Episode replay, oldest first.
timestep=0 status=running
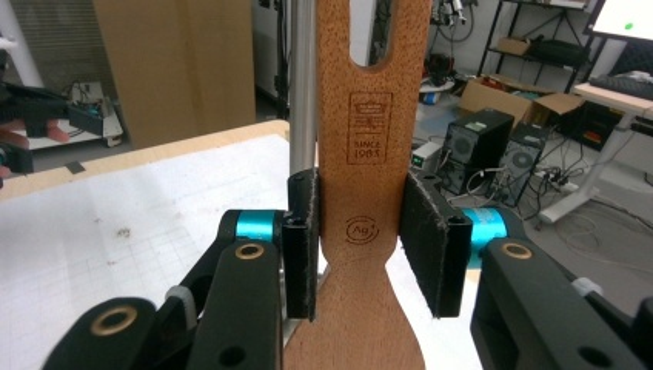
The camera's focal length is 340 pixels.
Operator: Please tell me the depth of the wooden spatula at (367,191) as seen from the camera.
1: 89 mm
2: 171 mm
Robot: 1: 89 mm
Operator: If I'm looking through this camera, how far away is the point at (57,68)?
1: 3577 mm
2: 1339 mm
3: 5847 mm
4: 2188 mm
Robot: 4: 2188 mm
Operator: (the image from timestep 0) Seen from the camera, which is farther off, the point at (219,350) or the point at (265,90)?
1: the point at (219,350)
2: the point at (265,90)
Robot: 2: the point at (265,90)
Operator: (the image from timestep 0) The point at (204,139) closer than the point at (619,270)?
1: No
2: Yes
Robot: 2: Yes
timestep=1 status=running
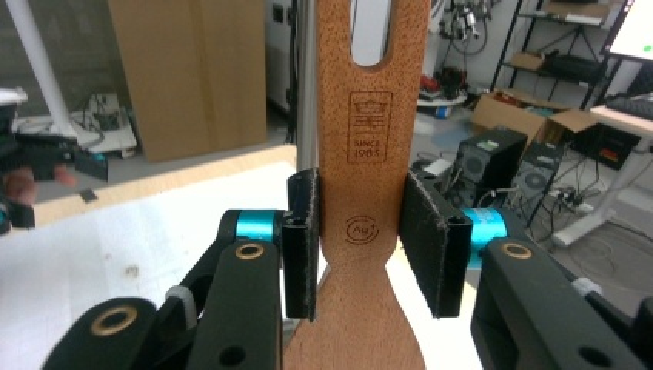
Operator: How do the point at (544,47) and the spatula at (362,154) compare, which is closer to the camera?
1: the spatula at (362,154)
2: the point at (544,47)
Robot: 1: the spatula at (362,154)
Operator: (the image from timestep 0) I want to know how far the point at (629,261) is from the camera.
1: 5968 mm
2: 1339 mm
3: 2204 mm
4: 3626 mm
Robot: 2: 1339 mm
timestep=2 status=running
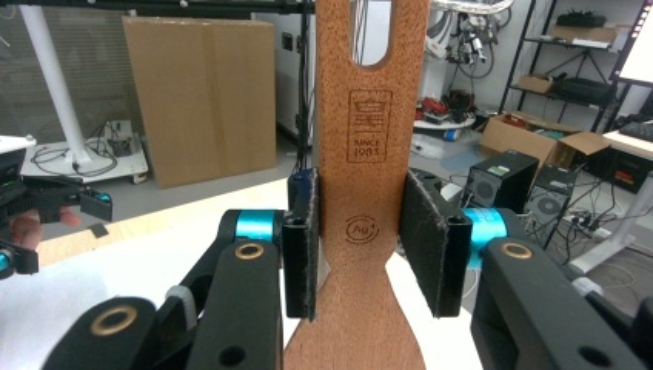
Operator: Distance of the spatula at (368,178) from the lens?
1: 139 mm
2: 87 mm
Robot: 2: 87 mm
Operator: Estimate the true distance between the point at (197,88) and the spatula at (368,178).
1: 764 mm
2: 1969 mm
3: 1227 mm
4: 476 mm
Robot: 2: 1969 mm
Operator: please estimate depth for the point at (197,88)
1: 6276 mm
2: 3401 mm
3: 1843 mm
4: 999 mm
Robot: 3: 1843 mm
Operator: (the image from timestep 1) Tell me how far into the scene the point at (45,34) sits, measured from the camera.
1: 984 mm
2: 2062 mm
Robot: 2: 2062 mm
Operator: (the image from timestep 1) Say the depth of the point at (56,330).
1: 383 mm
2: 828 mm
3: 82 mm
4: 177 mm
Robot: 1: 383 mm
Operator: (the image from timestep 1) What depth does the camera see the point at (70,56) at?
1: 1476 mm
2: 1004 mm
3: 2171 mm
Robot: 3: 2171 mm
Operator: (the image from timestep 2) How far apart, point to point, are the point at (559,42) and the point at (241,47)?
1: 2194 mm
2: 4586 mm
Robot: 1: 2194 mm
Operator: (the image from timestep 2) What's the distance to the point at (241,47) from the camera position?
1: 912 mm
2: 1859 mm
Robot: 2: 1859 mm
